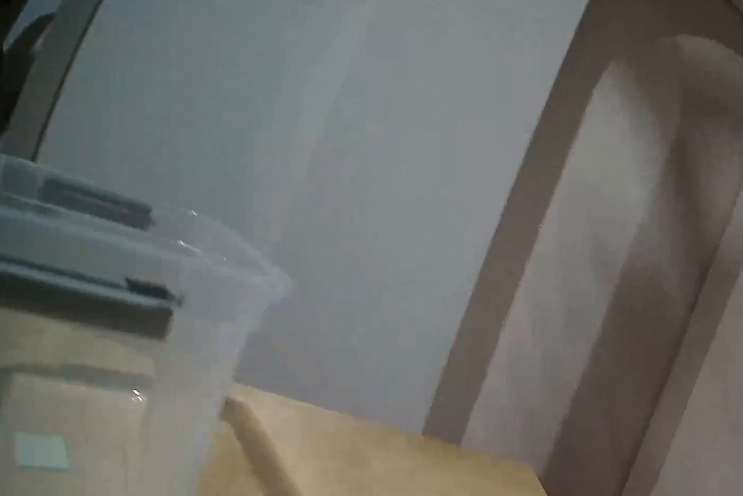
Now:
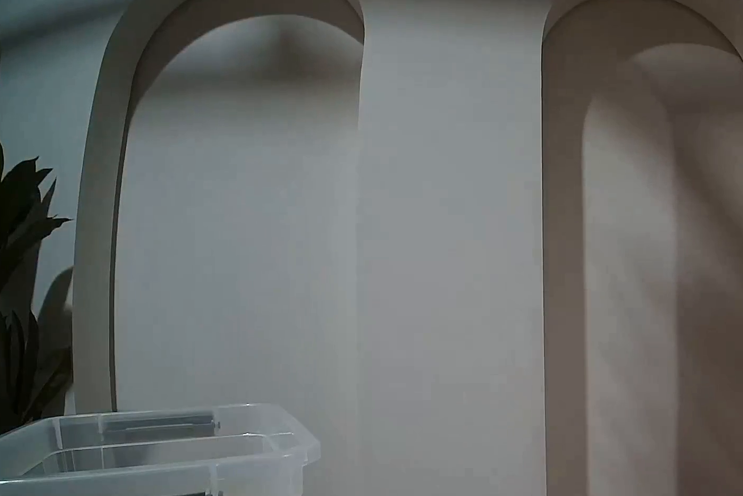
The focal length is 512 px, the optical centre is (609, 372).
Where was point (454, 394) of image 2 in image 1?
[372, 283]
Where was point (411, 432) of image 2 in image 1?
[315, 304]
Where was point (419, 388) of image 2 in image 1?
[339, 262]
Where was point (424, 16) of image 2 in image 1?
out of view
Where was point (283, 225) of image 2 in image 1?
[266, 45]
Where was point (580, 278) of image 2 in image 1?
[538, 220]
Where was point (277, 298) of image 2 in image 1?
[229, 116]
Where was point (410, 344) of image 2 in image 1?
[347, 216]
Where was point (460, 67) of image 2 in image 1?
out of view
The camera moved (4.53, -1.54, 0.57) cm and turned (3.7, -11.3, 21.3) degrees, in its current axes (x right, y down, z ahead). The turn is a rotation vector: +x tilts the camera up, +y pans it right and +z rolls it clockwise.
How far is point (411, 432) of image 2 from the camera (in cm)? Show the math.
Same point in image 1: (315, 304)
Lens distortion: too large to triangulate
Estimated depth: about 135.2 cm
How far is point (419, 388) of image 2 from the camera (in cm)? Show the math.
Same point in image 1: (339, 262)
Lens distortion: too large to triangulate
Estimated depth: about 135.1 cm
